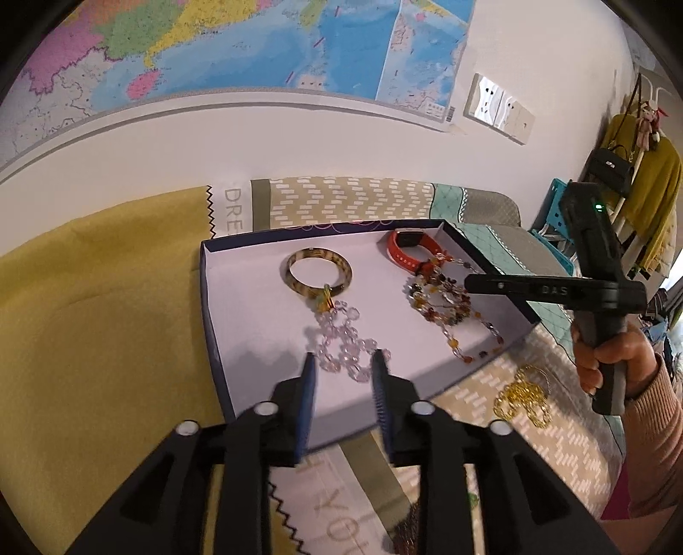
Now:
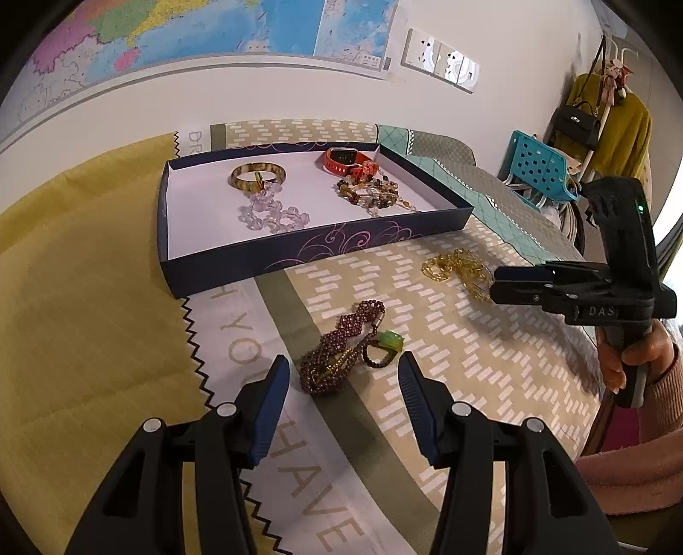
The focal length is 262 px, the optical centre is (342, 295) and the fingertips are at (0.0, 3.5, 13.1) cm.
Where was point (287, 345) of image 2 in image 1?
[381, 517]
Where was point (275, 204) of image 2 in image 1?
[350, 332]
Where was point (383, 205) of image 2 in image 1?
[457, 320]
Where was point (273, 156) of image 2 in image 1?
[333, 238]
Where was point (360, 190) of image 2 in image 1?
[433, 296]
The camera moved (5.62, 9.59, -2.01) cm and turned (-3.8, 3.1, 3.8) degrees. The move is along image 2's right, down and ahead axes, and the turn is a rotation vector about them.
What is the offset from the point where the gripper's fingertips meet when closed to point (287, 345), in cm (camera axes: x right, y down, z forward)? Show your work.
In image 1: (381, 517)
Lens distortion: too large to triangulate
Depth ≈ 14.3 cm
Right of the camera = (x − centre x) × depth ÷ focal length = (287 − 342) × 14.3 ÷ 262 = -3.0 cm
Down from the camera = (y − centre y) × depth ÷ focal length = (345 − 295) × 14.3 ÷ 262 = 2.7 cm
From the fingertips = (right, down, depth) − fingertips = (-3.0, 2.7, 14.3) − (0.0, 3.5, 13.1) = (-3.0, -0.8, 1.2) cm
Is that point where the fingertips would close? maybe
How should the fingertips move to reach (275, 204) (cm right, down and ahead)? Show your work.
In image 1: (350, 332)
Lens distortion: small
Corrected for the turn = (350, 332) rotated by (3.8, -3.1, -3.8) degrees = (338, 314)
Shift in y = 314 − 204 = 110 px
Pixels from centre = 314 − 295 = 19 px
Depth = (focal length × move down − pixels from centre × move ahead) ÷ shift = (262 × 9.59 − 19 × (-2.01)) ÷ 110 = (2512.58 − (-38.19)) ÷ 110 = 2550.77 ÷ 110 = 23.2 cm
Right of the camera ≈ -6.3 cm
Down from the camera ≈ -8.6 cm
From the fingertips = (right, down, depth) − fingertips = (-6.3, -8.6, 23.2) − (0.0, 3.5, 13.1) = (-6.3, -12.1, 10.1) cm
Is that point where the fingertips would close? no
